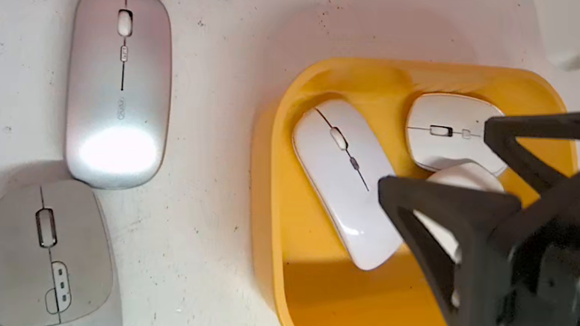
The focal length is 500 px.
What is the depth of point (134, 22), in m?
0.292
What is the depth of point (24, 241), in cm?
24.8
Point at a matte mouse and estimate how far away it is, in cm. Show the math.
Location: (119, 65)
Edges: (68, 84), (170, 90)
Span in the image = sqrt((170 - 68)^2 + (90 - 84)^2) = 102 px
True span ≈ 5.5 cm
Depth = focal length * true span / span in the image = 500 * 5.5 / 102 = 27.0 cm
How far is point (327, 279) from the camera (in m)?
0.342
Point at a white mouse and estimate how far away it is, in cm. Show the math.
Location: (334, 140)
Edges: (315, 107), (393, 253)
Span in the image = sqrt((393 - 315)^2 + (253 - 107)^2) = 166 px
True span ≈ 10.5 cm
Depth = focal length * true span / span in the image = 500 * 10.5 / 166 = 31.6 cm
